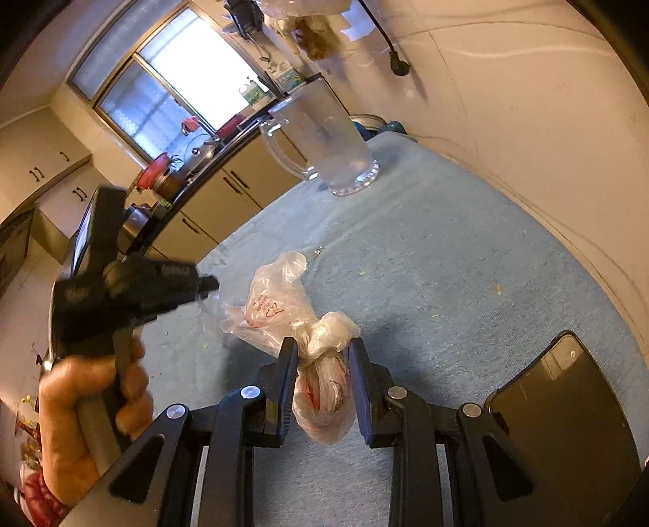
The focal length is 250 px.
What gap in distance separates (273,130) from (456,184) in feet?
0.747

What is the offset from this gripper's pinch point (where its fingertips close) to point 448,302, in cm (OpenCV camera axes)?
(8.8, -2.0, 2.5)

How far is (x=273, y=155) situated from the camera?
31.1cm

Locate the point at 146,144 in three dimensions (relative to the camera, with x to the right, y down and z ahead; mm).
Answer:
(-1399, -1094, 1420)

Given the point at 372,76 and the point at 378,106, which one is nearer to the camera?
the point at 372,76

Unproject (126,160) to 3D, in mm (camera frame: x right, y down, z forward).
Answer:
(-1531, -945, 1359)

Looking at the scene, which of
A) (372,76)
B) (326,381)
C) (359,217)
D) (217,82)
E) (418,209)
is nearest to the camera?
(326,381)

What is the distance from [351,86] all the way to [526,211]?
85.4 cm

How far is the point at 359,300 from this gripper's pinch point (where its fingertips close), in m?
0.080

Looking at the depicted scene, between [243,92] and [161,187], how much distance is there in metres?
0.862

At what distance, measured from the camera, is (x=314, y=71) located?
94.3 cm

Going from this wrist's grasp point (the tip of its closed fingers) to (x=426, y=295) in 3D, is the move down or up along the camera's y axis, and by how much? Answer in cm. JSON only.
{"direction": "up", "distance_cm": 2.5}

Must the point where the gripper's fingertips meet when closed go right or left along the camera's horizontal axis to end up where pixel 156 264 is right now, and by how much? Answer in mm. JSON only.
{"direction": "left", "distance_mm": 103}

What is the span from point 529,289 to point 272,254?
0.287 meters

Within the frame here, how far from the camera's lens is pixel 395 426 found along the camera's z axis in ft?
0.208

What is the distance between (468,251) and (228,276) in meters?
0.323

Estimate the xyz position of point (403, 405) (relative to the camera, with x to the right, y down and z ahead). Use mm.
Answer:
(27, 40, 68)

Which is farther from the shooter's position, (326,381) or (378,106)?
(378,106)

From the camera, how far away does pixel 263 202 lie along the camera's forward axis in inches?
51.95

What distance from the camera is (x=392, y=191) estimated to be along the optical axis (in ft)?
0.842

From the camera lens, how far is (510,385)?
0.326 ft

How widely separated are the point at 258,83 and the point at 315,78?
0.527 meters

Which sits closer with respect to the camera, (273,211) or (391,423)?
(391,423)

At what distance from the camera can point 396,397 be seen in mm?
73

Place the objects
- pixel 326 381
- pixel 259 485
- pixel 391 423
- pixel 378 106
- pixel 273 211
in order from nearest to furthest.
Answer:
pixel 391 423 < pixel 326 381 < pixel 259 485 < pixel 273 211 < pixel 378 106

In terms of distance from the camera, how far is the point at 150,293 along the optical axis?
0.442 feet

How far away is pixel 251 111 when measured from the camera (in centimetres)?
140.6
